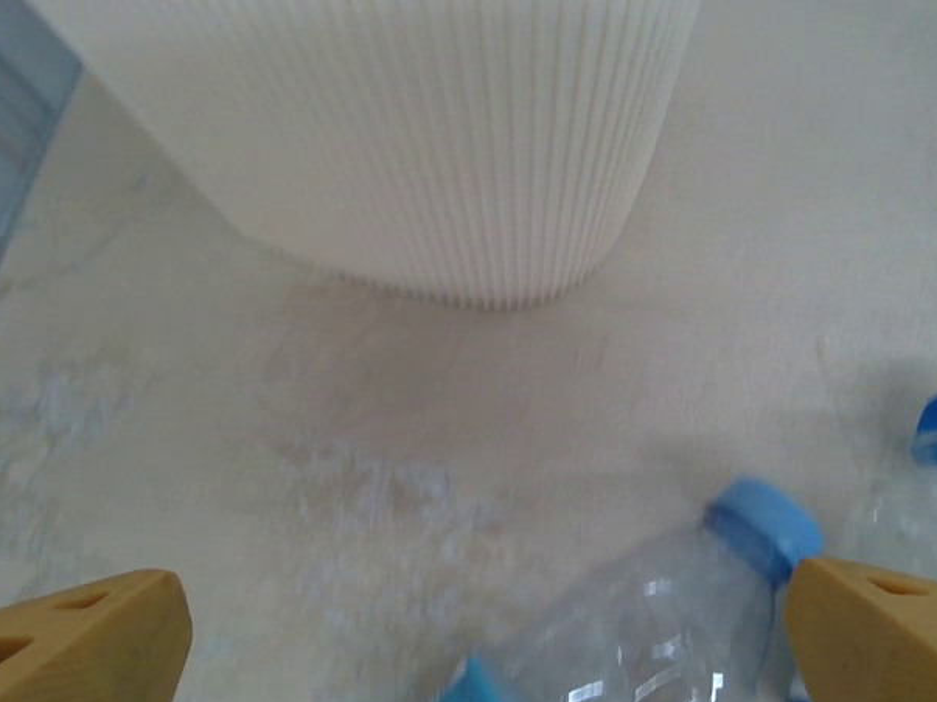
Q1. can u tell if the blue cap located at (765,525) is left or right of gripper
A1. right

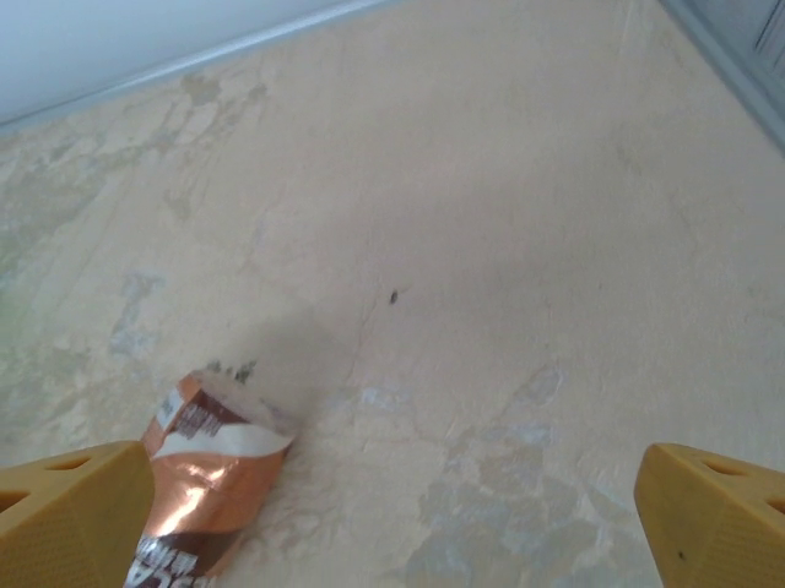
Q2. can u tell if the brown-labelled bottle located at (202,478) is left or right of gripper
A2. left

